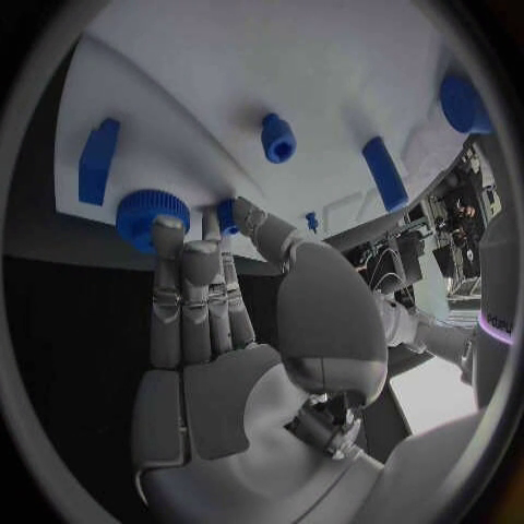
> I'd like to know which is nearer the camera: the board or the blue toothed disc.
The board
> How long is the blue nut in reality?
2 cm
> what is distance of the blue nut to the camera
5 cm
